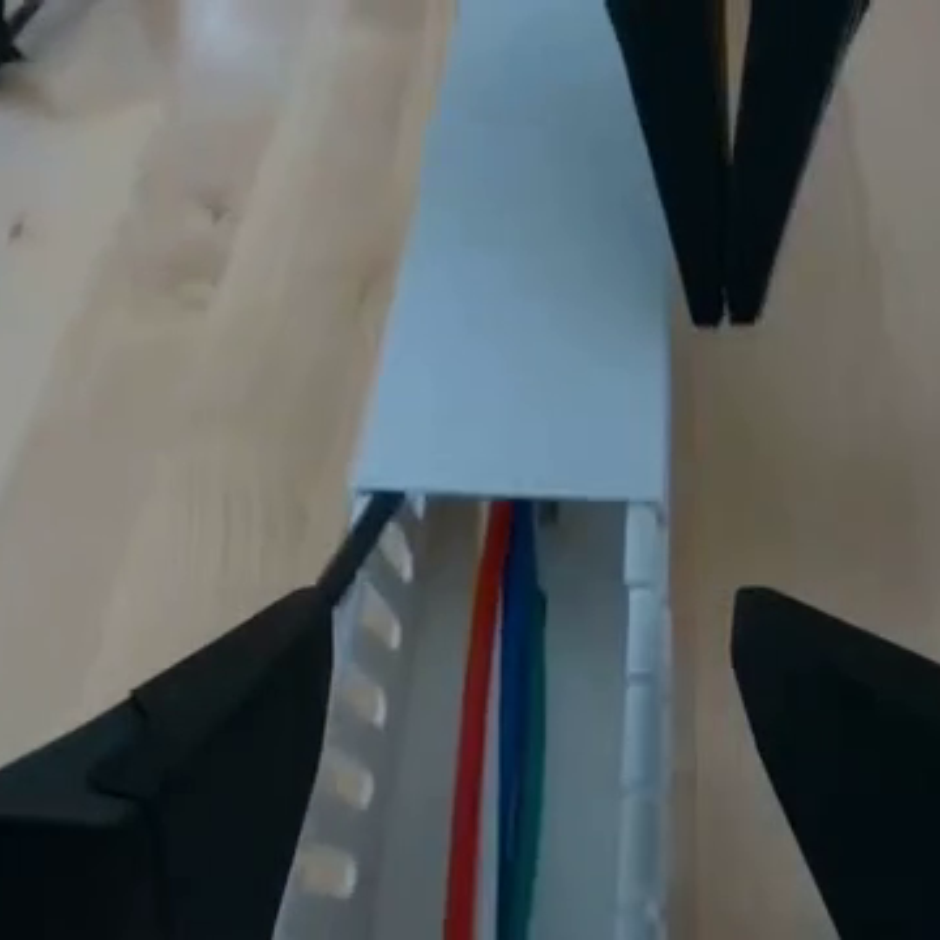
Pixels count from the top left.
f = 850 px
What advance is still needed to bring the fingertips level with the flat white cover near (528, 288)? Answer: 5.2 centimetres
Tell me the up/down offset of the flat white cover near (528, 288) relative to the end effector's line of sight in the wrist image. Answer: 3.6 centimetres up
